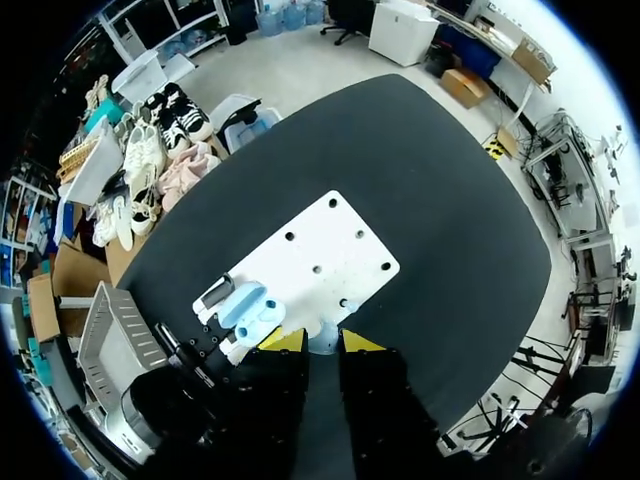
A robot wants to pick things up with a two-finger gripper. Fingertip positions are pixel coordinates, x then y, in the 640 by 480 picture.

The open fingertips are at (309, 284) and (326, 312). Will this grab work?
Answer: No

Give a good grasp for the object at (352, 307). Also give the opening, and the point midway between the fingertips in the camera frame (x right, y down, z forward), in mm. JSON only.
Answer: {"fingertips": [[342, 315], [353, 293]], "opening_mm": 33, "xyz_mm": [33, 74, 282]}

